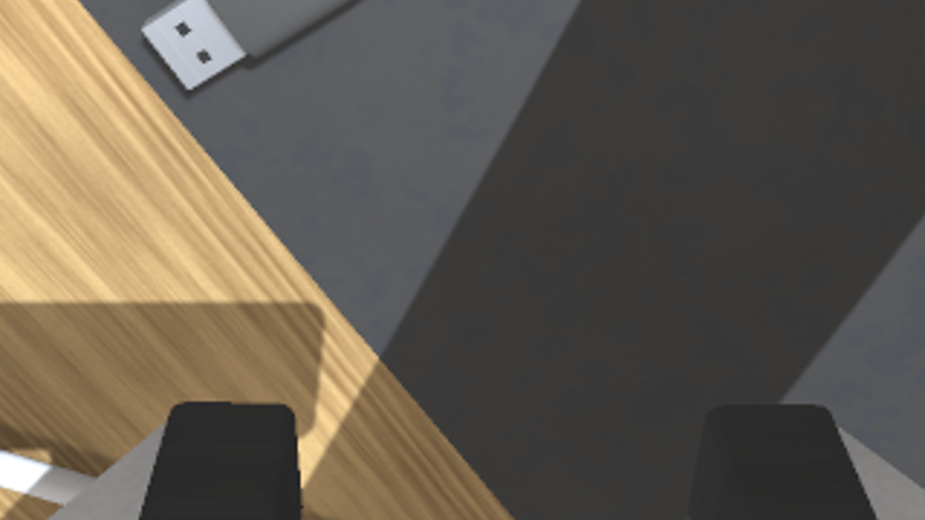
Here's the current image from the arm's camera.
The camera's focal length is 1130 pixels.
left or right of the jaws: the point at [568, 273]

Right

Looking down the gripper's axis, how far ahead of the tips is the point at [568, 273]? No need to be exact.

10cm

